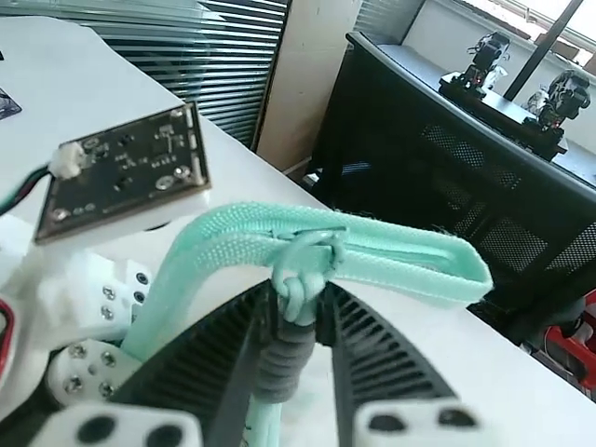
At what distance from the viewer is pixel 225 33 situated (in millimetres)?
1096

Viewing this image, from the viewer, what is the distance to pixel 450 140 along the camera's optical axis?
0.571 metres

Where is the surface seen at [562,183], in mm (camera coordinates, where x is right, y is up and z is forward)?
(306, 48, 503)

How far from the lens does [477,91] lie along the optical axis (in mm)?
1240

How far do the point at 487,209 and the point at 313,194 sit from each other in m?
0.358

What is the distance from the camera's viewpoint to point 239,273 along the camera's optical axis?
43.1 centimetres

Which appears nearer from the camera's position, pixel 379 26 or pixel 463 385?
pixel 463 385

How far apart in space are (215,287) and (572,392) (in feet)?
1.419

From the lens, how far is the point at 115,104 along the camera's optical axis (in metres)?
0.580

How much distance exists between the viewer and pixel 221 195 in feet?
1.709

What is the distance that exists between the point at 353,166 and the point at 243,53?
2.080ft

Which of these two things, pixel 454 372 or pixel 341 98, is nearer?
pixel 454 372

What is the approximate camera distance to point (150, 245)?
41.4 centimetres

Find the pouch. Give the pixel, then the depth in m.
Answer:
(372, 246), 0.149 m

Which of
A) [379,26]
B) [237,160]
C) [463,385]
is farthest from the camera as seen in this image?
[379,26]

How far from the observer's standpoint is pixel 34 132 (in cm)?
47.1

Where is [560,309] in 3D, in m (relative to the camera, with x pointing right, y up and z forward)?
(0.377, -0.128, 0.627)

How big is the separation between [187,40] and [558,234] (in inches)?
35.29
